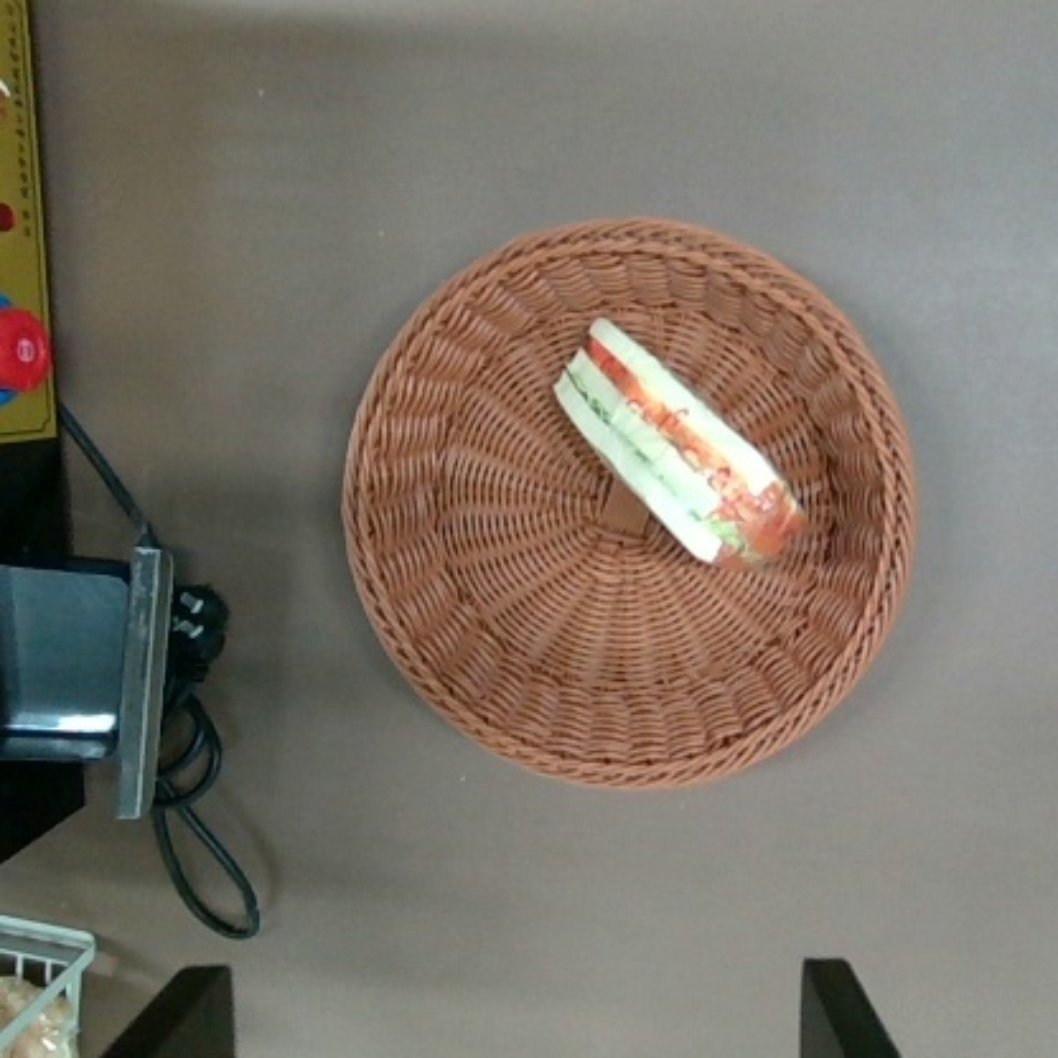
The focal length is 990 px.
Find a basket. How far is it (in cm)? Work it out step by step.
Pixel: (451, 588)
Endpoints: (352, 574), (907, 435)
Size in the image = sqrt((907 - 352)^2 + (574 - 435)^2) = 572 px
Physical size: about 29.6 cm
Depth = focal length * physical size / size in the image = 990 * 29.6 / 572 = 51.2 cm
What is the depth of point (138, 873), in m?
0.64
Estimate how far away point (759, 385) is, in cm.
52.8
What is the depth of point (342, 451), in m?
0.57
